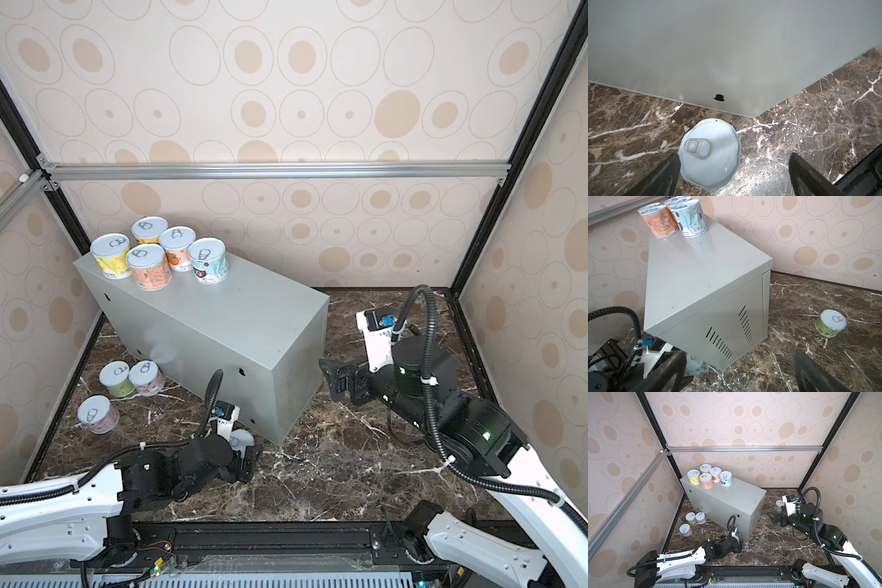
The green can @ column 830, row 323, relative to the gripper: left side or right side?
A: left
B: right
B
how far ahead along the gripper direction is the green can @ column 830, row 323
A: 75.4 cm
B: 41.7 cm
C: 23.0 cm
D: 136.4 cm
C
